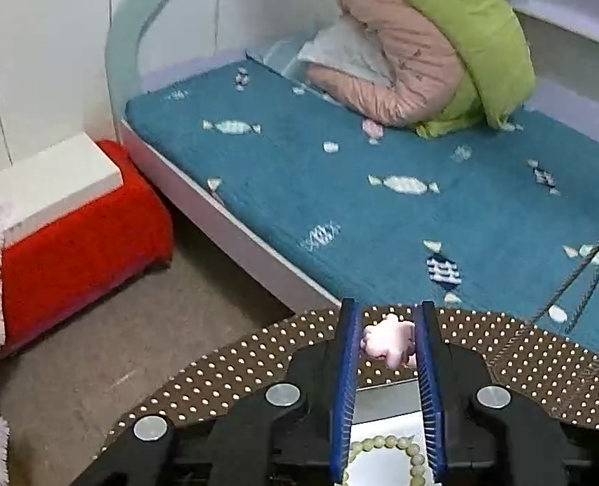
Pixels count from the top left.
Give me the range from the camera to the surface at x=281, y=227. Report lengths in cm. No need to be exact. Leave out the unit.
89
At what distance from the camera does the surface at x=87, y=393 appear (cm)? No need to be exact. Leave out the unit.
101
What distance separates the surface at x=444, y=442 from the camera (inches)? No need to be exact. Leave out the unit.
3
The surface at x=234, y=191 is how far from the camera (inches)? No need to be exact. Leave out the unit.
39
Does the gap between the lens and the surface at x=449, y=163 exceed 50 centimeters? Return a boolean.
true
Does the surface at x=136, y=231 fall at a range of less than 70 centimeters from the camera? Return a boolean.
false
